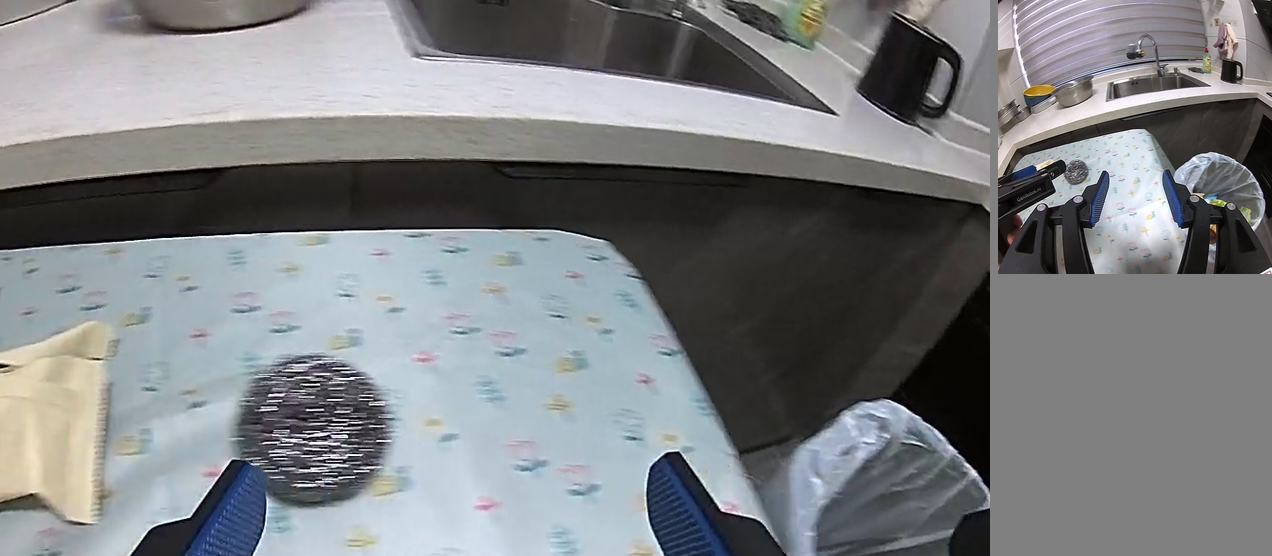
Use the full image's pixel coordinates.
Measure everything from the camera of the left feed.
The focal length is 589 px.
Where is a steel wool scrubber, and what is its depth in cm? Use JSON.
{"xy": [315, 429], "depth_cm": 25.6}
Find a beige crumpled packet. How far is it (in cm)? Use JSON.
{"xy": [7, 438], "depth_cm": 22.0}
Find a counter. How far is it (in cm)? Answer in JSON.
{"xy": [308, 84], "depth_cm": 43.6}
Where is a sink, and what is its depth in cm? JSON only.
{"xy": [603, 37], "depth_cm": 86.9}
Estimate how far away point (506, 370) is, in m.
0.341
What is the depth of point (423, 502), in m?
0.273
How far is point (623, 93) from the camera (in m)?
0.516
